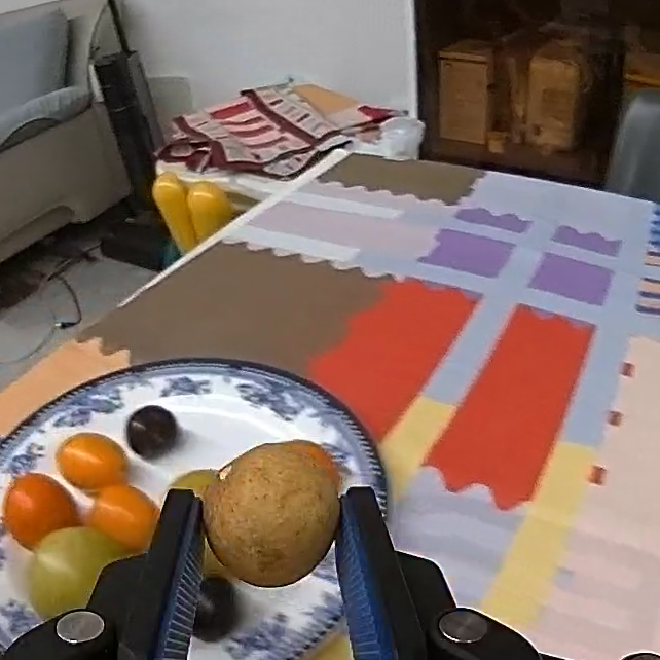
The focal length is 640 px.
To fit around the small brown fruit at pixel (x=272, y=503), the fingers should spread 1.0 in.
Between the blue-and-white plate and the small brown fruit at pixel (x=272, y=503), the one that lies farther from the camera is the blue-and-white plate.
